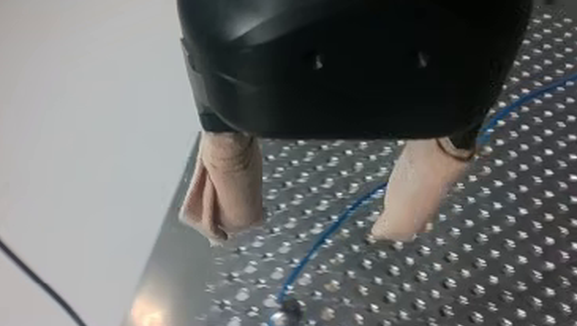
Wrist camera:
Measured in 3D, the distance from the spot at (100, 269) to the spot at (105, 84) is 17 centimeters.
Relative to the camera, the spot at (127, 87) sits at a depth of 43 centimeters.
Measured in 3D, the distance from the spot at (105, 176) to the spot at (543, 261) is 34 centimeters.
